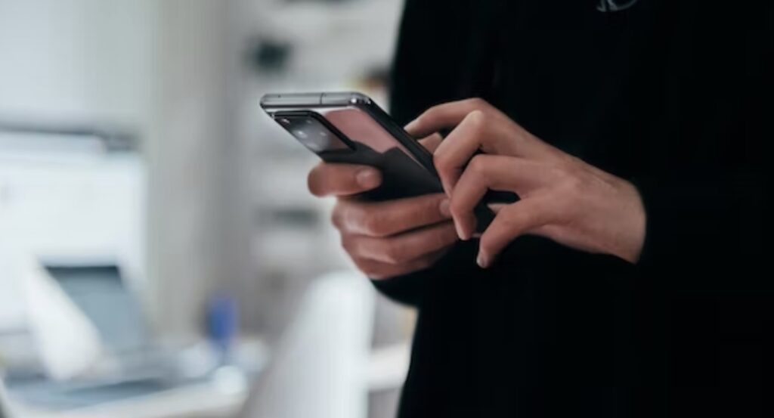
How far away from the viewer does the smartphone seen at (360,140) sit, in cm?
87.1 centimeters.

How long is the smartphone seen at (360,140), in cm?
14.5 centimeters.

